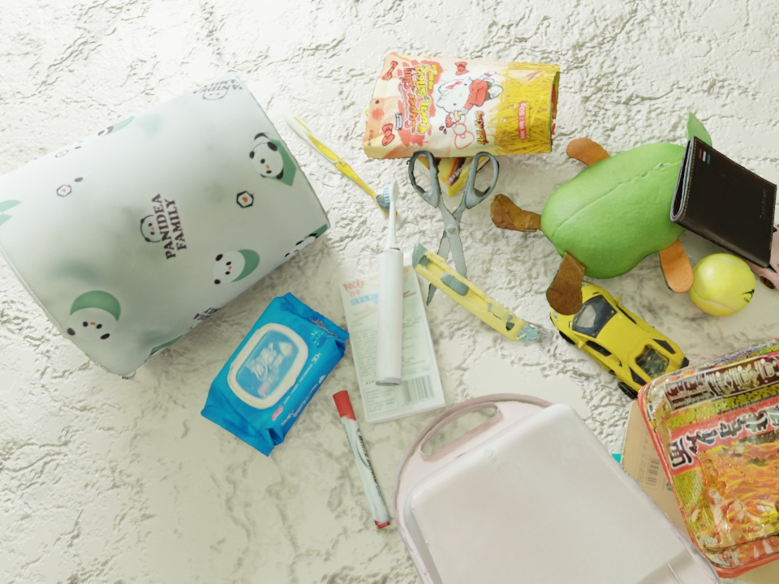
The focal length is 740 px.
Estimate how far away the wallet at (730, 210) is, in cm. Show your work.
Edges: (694, 136), (767, 267)
True size across the view ~ 15.0 cm
Size in pixels = sqrt((767 - 694)**2 + (267 - 136)**2) = 150 px
Distance = focal length * true size / size in pixels = 740 * 15.0 / 150 = 74.0 cm
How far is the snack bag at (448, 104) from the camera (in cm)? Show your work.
Edges: (369, 104), (555, 118)
True size across the view ~ 20.3 cm
Size in pixels = sqrt((555 - 369)**2 + (118 - 104)**2) = 187 px
Distance = focal length * true size / size in pixels = 740 * 20.3 / 187 = 80.3 cm
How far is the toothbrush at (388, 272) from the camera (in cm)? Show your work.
Edges: (389, 185), (389, 385)
True size across the view ~ 20.9 cm
Size in pixels = 385 - 185 = 200 px
Distance = focal length * true size / size in pixels = 740 * 20.9 / 200 = 77.3 cm
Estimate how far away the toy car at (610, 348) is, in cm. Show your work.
Edges: (582, 284), (679, 369)
True size across the view ~ 13.3 cm
Size in pixels = sqrt((679 - 582)**2 + (369 - 284)**2) = 129 px
Distance = focal length * true size / size in pixels = 740 * 13.3 / 129 = 76.3 cm
